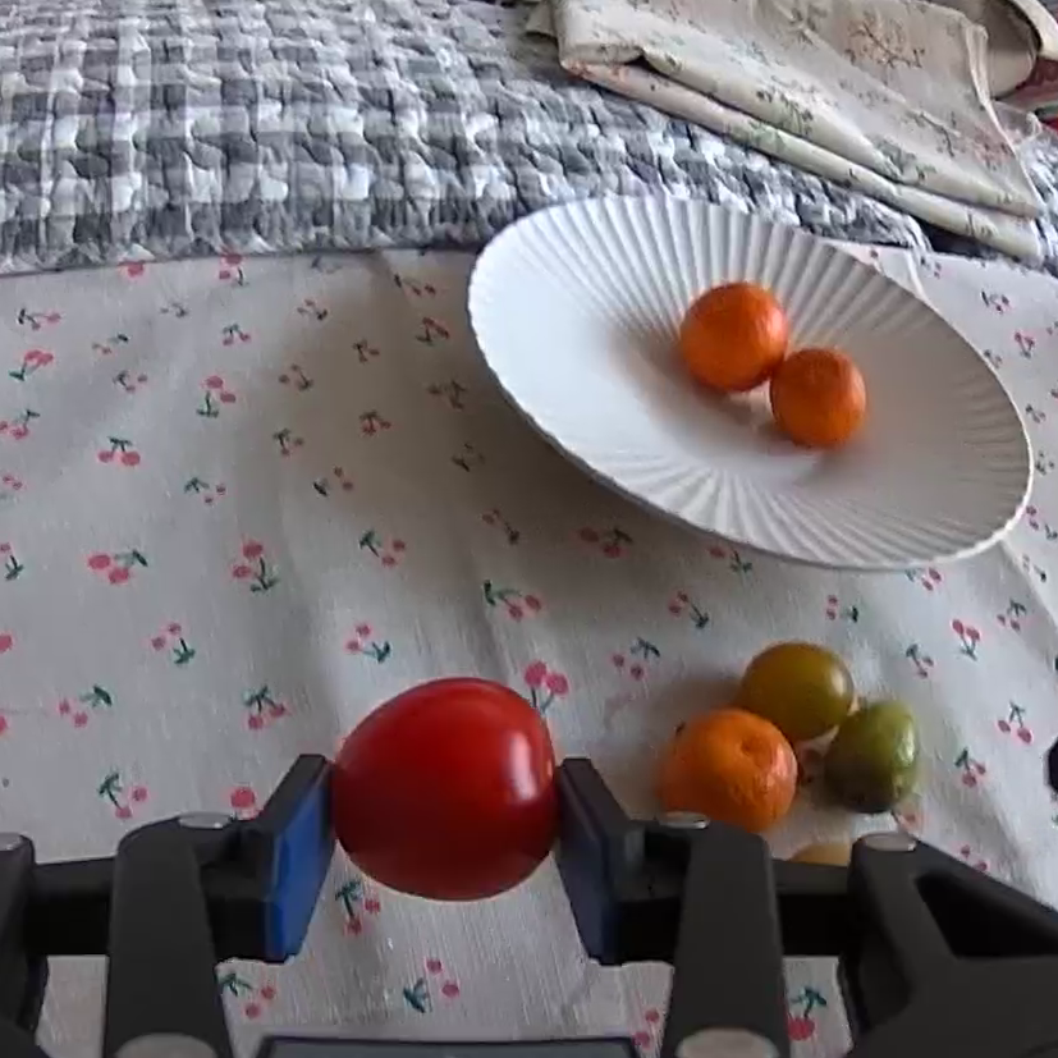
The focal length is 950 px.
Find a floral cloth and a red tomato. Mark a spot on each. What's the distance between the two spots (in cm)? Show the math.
Floral cloth: at (859, 90), depth: about 52.2 cm
Red tomato: at (440, 788), depth: about 13.3 cm
Difference across the image: about 42.8 cm
Depth difference = 52.2 - 13.3 = 38.9 cm
Distance = sqrt(difference across the image^2 + depth difference^2) = sqrt(42.8^2 + 38.9^2) = 57.8 cm
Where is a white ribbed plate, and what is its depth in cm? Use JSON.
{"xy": [582, 292], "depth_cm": 35.7}
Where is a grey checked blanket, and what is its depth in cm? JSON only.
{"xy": [71, 95], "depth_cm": 36.6}
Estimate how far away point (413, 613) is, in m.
0.270
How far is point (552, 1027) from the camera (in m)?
0.194
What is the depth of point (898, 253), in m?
0.427
